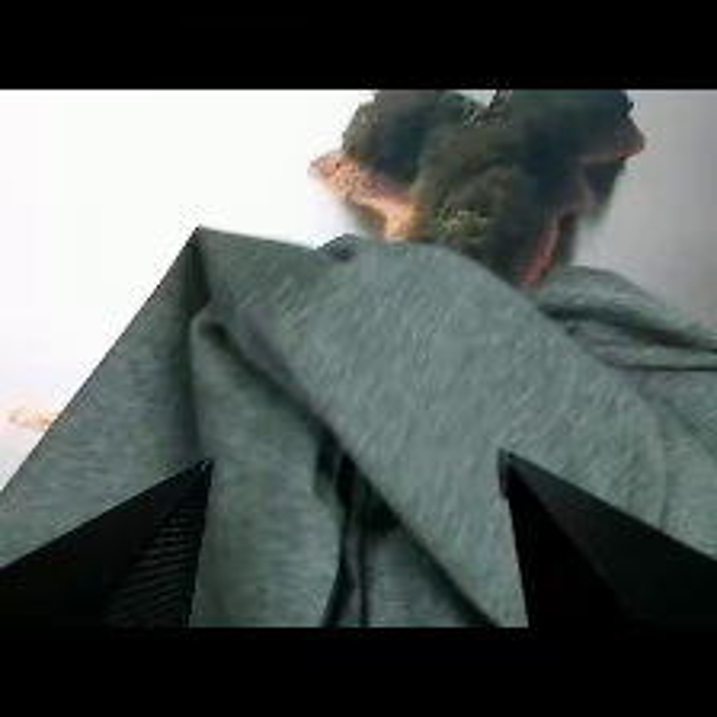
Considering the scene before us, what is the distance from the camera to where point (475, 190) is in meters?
0.347

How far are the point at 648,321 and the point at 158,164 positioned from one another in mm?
232

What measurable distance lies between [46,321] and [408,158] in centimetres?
17.1

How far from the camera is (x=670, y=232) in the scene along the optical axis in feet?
1.182

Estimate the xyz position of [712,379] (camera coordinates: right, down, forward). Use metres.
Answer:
(0.178, 0.004, 0.362)

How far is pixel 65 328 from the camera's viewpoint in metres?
0.323

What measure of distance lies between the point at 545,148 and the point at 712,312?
0.380ft

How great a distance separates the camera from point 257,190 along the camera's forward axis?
1.074 feet

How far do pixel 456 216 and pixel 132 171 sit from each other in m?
0.142

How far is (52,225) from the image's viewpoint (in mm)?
321

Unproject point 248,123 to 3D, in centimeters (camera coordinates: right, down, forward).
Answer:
(-3.6, -10.5, 32.5)

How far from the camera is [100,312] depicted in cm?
32.4

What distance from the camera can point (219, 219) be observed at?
12.85 inches

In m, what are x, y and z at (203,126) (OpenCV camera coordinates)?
(-0.055, -0.103, 0.322)

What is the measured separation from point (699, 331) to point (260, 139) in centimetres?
22.1

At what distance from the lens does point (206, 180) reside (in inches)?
12.73

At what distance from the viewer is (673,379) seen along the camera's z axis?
36.2 centimetres

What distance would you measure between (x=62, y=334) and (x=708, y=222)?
29.9 cm
